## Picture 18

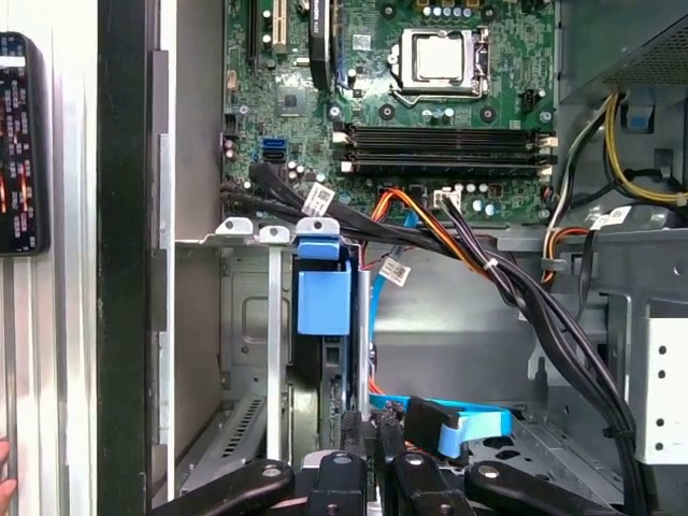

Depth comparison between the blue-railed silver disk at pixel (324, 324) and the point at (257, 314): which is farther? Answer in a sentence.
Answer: Comparing the blue-railed silver disk at pixel (324, 324) with the point at (257, 314), the object at greater depth is the point at (257, 314).
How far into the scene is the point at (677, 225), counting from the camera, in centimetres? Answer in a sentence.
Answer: From where the picture was taken, the point at (677, 225) is about 30.7 cm away.
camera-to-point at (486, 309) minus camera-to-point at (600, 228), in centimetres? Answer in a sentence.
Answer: Measured from the camera, the point at (486, 309) sits behind the point at (600, 228) by 8.4 cm.
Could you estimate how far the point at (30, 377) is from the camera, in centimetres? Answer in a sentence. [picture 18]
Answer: The distance between the camera and the point at (30, 377) comes out to 33.1 cm.
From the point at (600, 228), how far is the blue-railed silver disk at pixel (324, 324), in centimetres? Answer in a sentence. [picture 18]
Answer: The straight-line distance between the point at (600, 228) and the blue-railed silver disk at pixel (324, 324) is 18.3 cm.
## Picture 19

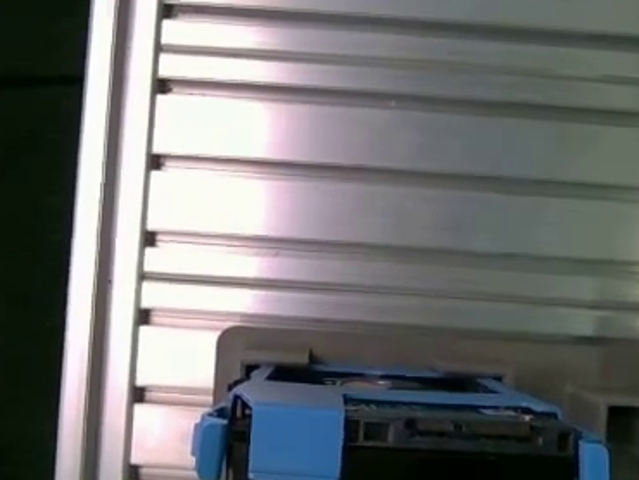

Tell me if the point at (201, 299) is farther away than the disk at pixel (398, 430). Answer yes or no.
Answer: yes
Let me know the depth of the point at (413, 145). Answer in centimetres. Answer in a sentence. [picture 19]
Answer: The picture puts the point at (413, 145) at a depth of 35.2 cm.
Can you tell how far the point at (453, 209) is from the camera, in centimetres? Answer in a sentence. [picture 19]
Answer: The distance from the camera to the point at (453, 209) is 35.0 cm.
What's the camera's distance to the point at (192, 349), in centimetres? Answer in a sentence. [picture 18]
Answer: The estimated depth of the point at (192, 349) from the camera is 25.1 cm.
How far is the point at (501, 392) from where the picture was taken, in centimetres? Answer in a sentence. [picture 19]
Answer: The point at (501, 392) sits 26.2 cm from the camera.
